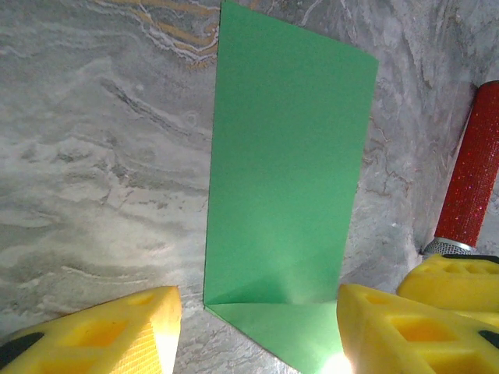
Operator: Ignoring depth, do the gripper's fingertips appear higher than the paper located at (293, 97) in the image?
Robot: No.
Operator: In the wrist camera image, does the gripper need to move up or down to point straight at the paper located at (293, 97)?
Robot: Up.
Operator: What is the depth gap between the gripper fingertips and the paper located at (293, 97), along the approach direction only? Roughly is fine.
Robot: 5 centimetres.
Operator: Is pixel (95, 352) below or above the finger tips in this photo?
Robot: Below.
